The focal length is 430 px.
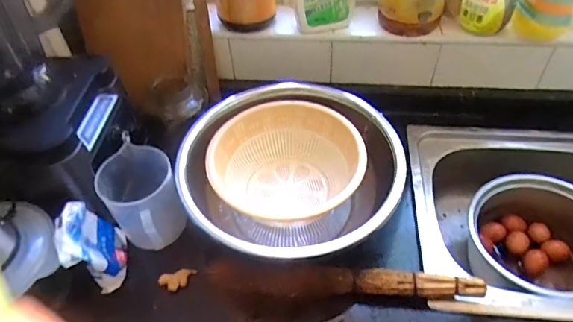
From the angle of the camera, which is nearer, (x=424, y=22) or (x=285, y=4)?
(x=424, y=22)

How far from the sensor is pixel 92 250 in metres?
0.614

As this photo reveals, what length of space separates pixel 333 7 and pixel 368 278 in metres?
0.477

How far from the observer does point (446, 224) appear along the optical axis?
0.899 meters

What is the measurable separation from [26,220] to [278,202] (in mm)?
380

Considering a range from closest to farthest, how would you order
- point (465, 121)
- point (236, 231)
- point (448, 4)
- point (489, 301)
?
point (489, 301)
point (236, 231)
point (448, 4)
point (465, 121)

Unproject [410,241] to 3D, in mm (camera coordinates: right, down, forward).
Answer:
(206, 134, 717)

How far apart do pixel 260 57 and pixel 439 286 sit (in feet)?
1.755

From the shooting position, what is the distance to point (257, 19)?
31.66 inches

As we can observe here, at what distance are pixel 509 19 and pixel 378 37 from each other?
0.233 metres

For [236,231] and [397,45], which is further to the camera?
[397,45]

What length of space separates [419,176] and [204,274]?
411 mm

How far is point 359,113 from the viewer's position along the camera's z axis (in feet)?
2.428

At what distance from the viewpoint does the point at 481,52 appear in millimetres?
812

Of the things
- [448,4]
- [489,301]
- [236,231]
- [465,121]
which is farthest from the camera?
[465,121]

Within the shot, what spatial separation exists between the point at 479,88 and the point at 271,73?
41.7 centimetres

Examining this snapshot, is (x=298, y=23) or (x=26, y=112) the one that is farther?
(x=298, y=23)

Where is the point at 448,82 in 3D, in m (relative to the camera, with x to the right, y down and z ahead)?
(0.329, -0.160, 0.876)

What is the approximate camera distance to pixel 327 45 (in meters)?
0.809

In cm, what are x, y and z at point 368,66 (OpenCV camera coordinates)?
(16.3, -18.8, 86.1)

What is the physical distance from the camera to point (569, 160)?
2.726 ft

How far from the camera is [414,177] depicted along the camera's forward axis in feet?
2.562

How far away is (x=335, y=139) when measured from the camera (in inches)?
29.55
